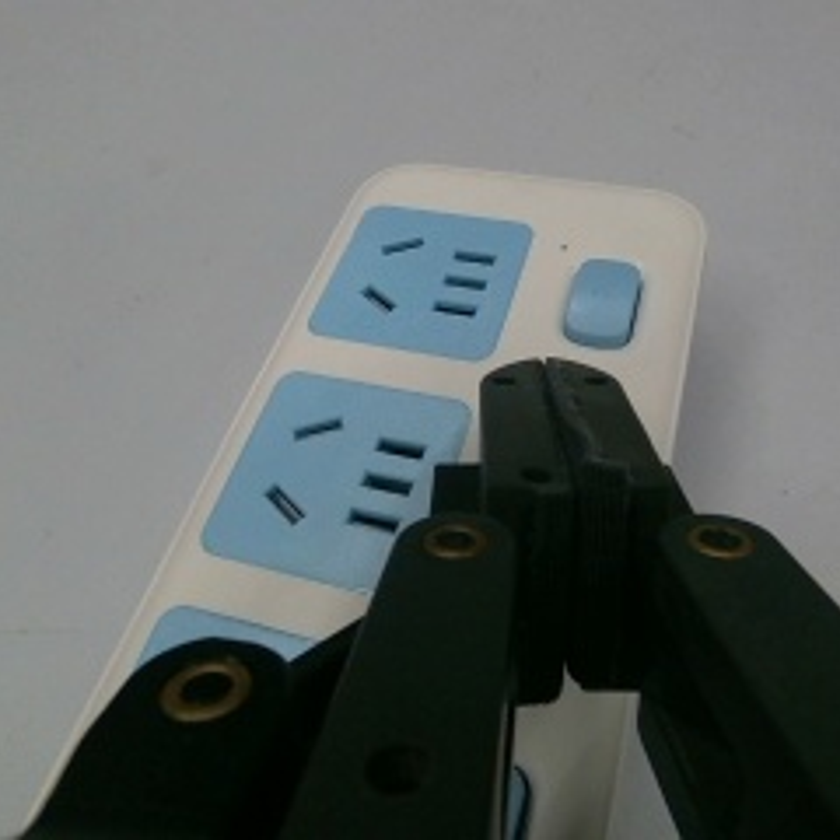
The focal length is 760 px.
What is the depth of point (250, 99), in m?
0.223
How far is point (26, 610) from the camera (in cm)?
14.2
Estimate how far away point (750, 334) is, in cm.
16.1
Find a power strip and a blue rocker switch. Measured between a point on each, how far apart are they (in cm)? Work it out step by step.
Power strip: at (488, 271), depth ≈ 13.9 cm
Blue rocker switch: at (600, 313), depth ≈ 12.9 cm
Gap in the image plane ≈ 2.1 cm
Depth gap = 13.9 - 12.9 = 1.0 cm
Total distance = √(gap in the image plane² + depth gap²) = √(2.1² + 1.0²) = 2.3 cm
